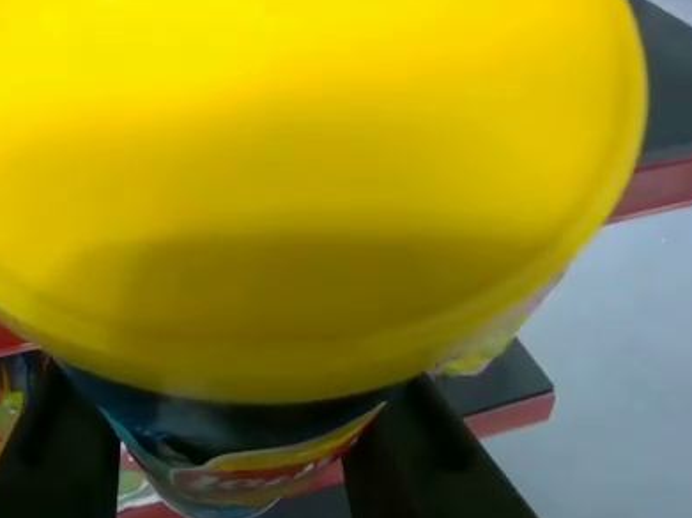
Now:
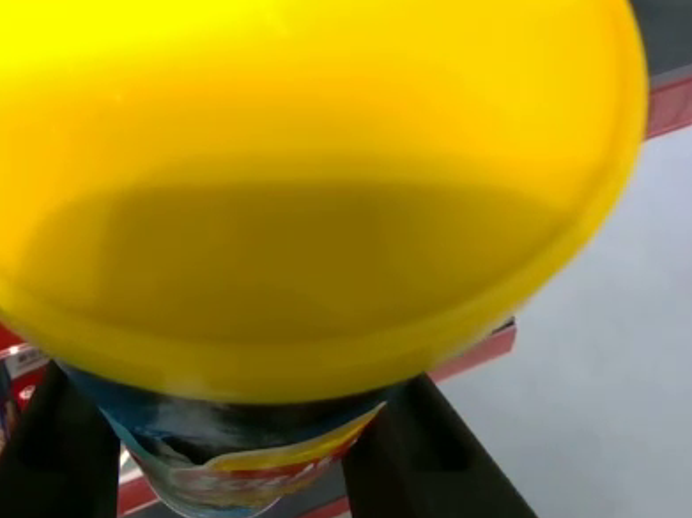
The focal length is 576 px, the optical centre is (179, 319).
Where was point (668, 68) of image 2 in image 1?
out of view
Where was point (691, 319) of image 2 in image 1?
out of view
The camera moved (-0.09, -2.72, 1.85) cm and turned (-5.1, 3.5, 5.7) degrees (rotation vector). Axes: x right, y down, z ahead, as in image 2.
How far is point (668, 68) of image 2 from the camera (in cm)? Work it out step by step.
In image 1: out of view, so can't triangulate
Depth by eye ≈ 39.2 cm
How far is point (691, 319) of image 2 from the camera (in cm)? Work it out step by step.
In image 1: out of view, so can't triangulate
Depth by eye ≈ 147.3 cm
